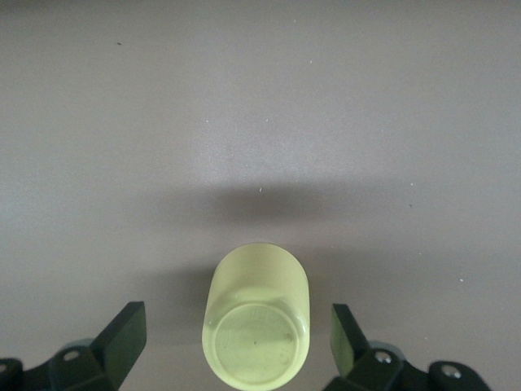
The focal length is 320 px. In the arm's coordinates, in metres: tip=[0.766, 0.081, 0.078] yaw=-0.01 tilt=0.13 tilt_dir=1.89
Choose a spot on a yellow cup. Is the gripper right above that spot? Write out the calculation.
Yellow cup: at (258, 322)
Where the gripper would land: (241, 311)
Error right in the image ≈ 0.009 m
Error up in the image ≈ -0.005 m
Image right, in the arm's axes = (cos(yaw), sin(yaw)) = (cos(-0.01), sin(-0.01)) = (1.000, -0.010)
Image up, in the arm's axes = (-sin(yaw), cos(yaw)) = (0.010, 1.000)
Move = error right × image right + error up × image up = 0.009 × (1.000, -0.010) + (-0.005) × (0.010, 1.000) = (0.009, -0.005) m
Target = tip + move = (0.766, 0.081) + (0.009, -0.005) = (0.775, 0.076) m
Length of the move = √(0.009² + (-0.005)²) = 0.010 m
Lined up (within 0.02 m)? 0.010 < 0.02, so yes
